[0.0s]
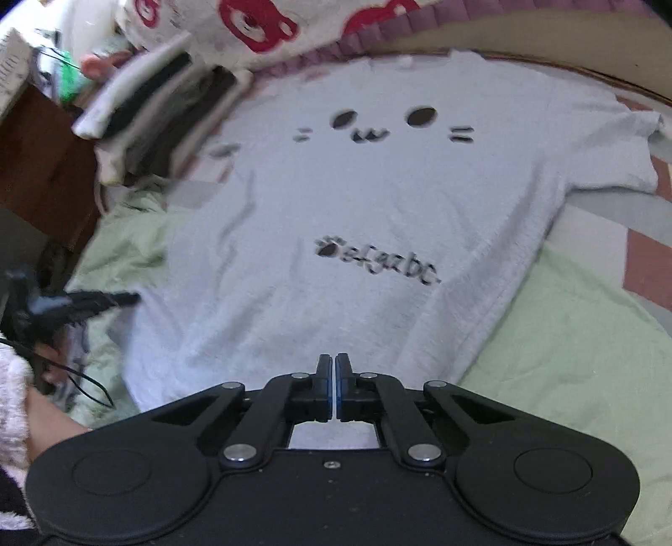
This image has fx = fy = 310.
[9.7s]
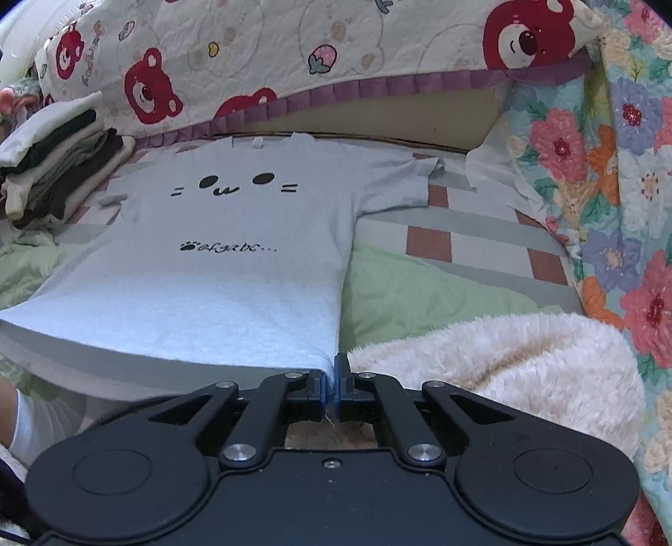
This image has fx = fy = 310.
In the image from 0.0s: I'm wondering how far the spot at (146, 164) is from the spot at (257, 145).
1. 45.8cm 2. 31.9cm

2. 31.9cm

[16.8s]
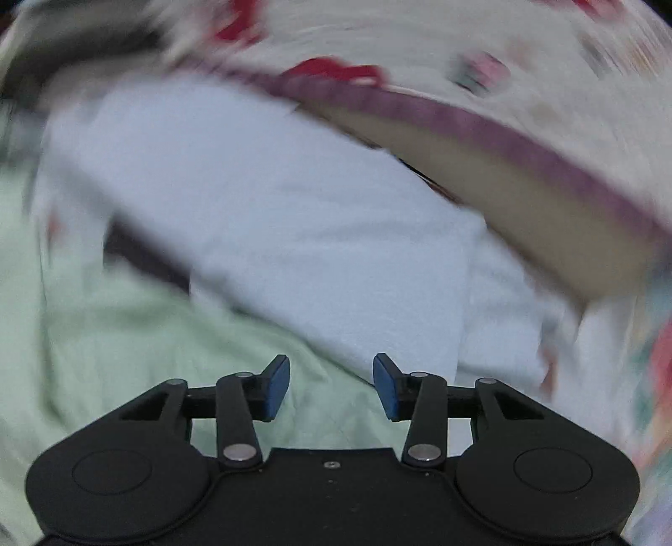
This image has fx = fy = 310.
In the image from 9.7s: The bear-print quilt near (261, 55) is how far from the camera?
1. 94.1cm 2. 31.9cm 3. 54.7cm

3. 54.7cm

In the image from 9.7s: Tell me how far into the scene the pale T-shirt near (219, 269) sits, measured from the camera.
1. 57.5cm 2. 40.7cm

2. 40.7cm

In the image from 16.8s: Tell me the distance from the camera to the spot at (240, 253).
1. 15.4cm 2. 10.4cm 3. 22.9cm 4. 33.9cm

3. 22.9cm

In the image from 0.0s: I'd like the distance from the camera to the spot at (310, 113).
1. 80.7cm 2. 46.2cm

2. 46.2cm

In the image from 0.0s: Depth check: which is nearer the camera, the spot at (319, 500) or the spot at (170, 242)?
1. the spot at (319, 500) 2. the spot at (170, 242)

1. the spot at (319, 500)

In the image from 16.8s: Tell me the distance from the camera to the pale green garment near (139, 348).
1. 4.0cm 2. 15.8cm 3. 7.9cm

2. 15.8cm

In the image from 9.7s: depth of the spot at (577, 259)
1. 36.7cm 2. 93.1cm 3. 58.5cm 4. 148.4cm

1. 36.7cm

